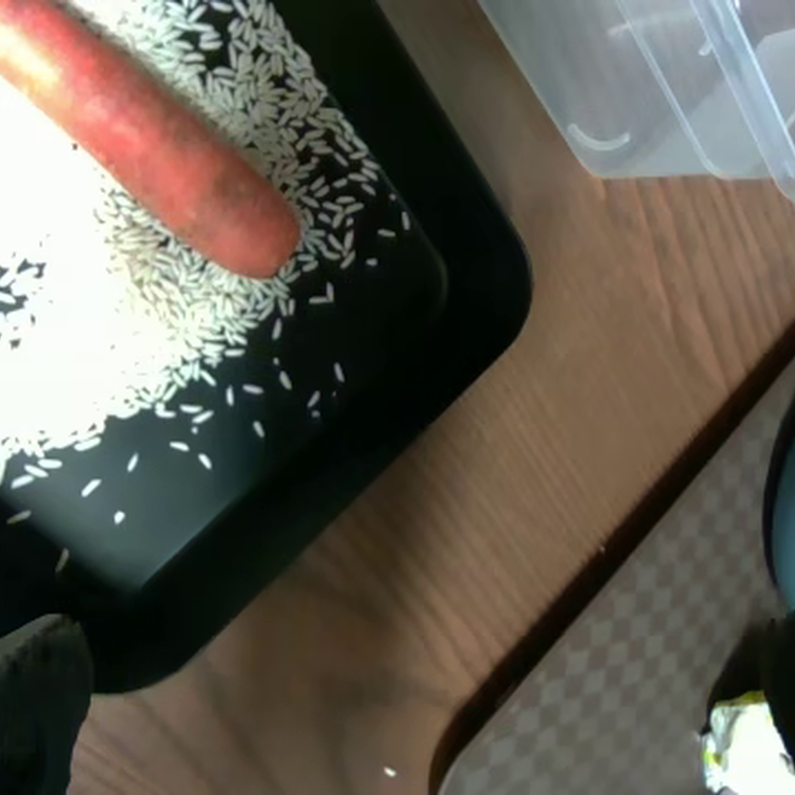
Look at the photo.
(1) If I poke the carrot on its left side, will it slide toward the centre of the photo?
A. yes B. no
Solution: A
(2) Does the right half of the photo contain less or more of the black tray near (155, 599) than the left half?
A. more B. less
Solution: B
